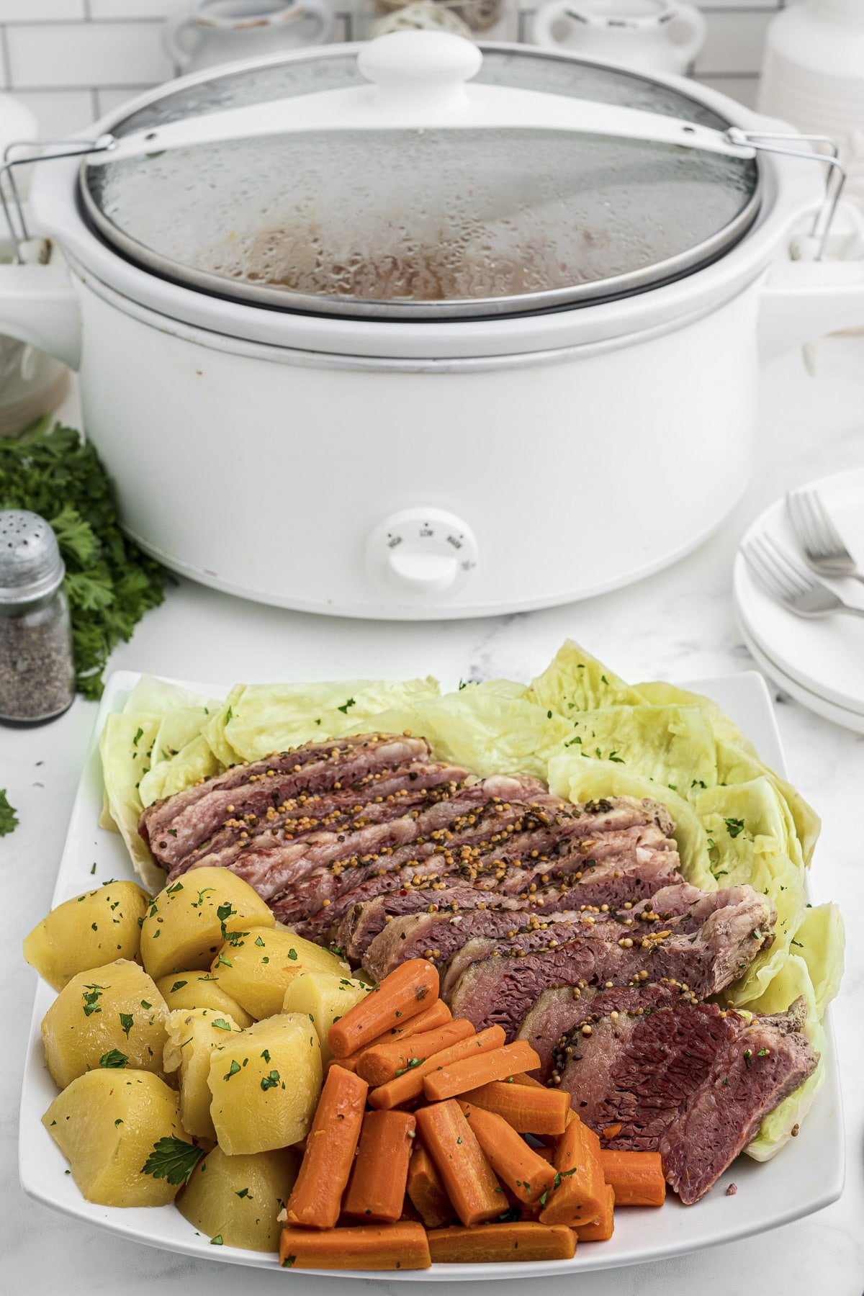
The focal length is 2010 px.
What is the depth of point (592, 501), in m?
1.000
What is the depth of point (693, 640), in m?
1.079
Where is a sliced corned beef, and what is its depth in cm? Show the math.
Location: (618, 963)
Endpoints: (450, 999), (768, 932)
Apparent span = sqrt((768 - 450)^2 + (999 - 932)^2) = 325 px
True span: about 13.4 cm
Depth = focal length * true span / apparent span = 2010 * 13.4 / 325 = 82.9 cm
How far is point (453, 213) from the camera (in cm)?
96.5
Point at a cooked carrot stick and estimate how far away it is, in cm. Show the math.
Location: (328, 1151)
Endpoints: (309, 1226), (350, 1072)
Apparent span = sqrt((350 - 309)^2 + (1226 - 1072)^2) = 159 px
True span: about 6.0 cm
Depth = focal length * true span / apparent span = 2010 * 6.0 / 159 = 75.8 cm
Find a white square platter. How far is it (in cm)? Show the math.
Location: (635, 1229)
Endpoints: (32, 1022), (842, 1151)
Apparent span = sqrt((842 - 32)^2 + (1151 - 1022)^2) = 820 px
True span: about 31.4 cm
Depth = focal length * true span / apparent span = 2010 * 31.4 / 820 = 77.0 cm
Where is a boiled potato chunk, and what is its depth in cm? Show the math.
Location: (116, 1134)
Endpoints: (99, 1071), (134, 1205)
Apparent span = sqrt((134 - 99)^2 + (1205 - 1071)^2) = 138 px
True span: about 5.3 cm
Depth = focal length * true span / apparent span = 2010 * 5.3 / 138 = 77.2 cm
